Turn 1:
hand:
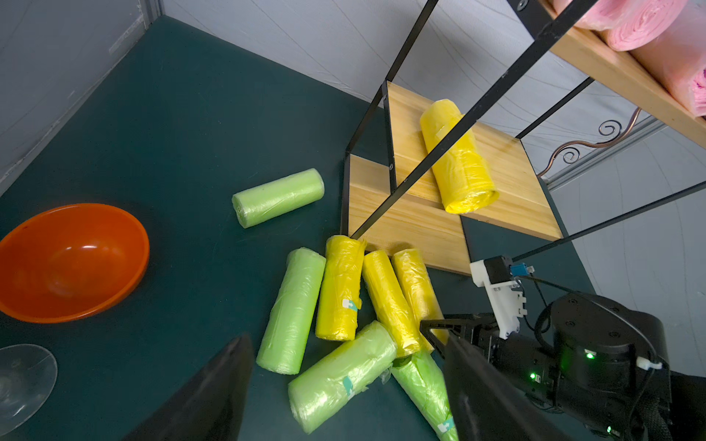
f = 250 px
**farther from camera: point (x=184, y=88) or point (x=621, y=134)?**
point (x=621, y=134)

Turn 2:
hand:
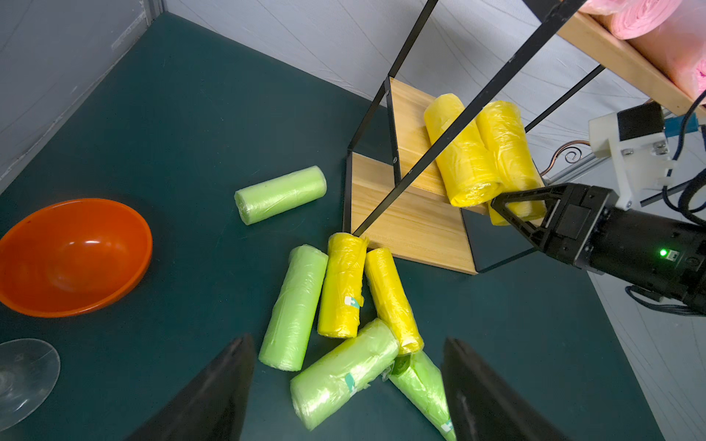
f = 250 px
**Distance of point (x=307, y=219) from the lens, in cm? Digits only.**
41.3

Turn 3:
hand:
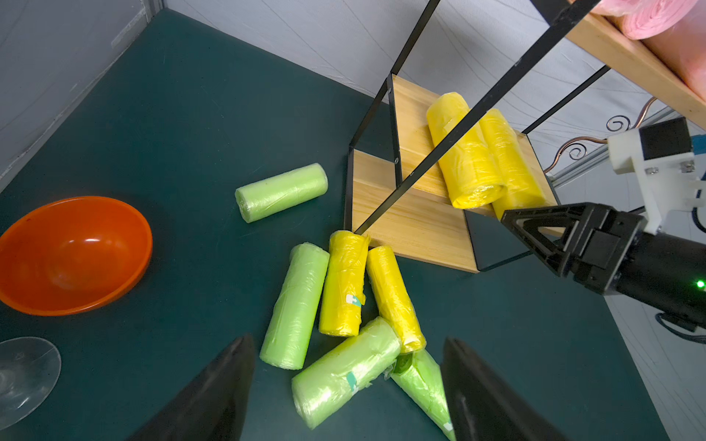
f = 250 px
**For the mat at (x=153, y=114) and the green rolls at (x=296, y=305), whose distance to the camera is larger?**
mat

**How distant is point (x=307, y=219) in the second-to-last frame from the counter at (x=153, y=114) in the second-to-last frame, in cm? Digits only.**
28.8

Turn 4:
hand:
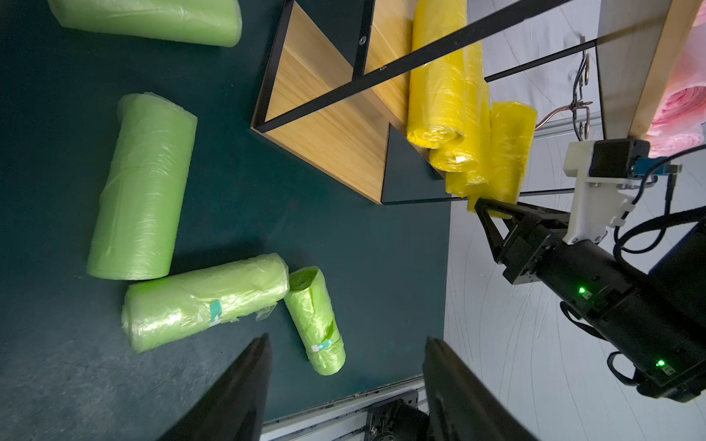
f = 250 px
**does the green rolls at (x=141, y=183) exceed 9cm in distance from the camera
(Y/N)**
Y

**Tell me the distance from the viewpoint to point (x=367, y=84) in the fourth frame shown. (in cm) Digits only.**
18.8

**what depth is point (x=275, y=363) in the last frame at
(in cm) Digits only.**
31.9

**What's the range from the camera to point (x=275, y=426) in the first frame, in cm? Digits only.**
28.0

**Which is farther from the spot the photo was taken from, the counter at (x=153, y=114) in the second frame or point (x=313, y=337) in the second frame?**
counter at (x=153, y=114) in the second frame

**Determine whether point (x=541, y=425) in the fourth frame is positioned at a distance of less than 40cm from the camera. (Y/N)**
N

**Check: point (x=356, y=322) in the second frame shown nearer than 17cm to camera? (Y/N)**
N

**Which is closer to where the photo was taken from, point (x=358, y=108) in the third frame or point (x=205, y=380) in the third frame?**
point (x=205, y=380) in the third frame

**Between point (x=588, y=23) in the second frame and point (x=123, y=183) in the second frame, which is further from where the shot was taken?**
point (x=123, y=183) in the second frame

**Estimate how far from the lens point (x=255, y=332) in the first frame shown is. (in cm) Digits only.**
31.3

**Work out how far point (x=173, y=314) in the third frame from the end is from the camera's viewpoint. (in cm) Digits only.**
28.8

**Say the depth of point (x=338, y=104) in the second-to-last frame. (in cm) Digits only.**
57.0

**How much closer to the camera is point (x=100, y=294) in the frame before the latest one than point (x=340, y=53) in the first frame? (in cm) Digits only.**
31.8

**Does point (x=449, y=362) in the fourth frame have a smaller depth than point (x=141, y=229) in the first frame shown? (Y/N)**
Y

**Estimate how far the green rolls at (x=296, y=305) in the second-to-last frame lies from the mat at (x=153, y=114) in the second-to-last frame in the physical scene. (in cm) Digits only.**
35.9

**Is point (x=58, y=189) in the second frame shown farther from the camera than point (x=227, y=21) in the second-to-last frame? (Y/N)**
N

